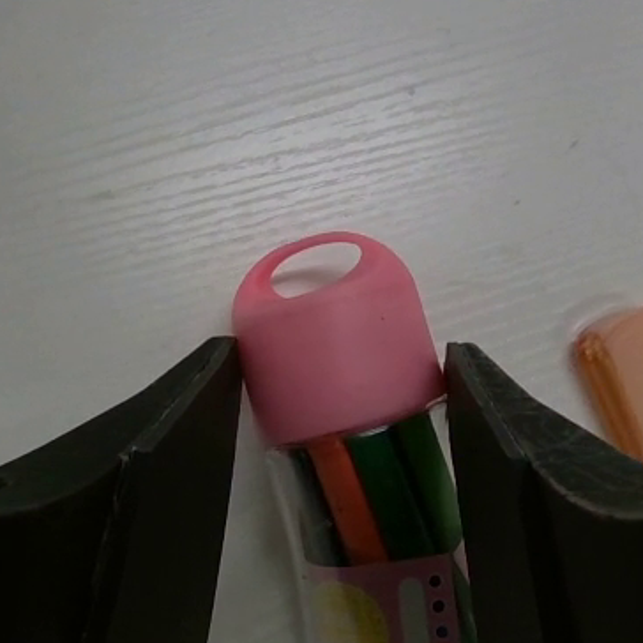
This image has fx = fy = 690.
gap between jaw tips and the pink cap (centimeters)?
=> roughly 1 cm
